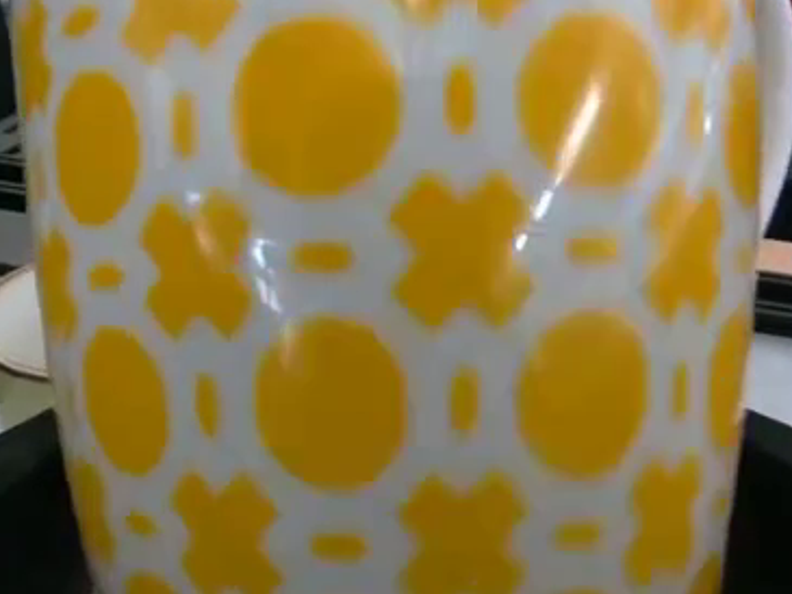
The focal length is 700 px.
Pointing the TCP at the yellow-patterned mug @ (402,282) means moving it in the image up.
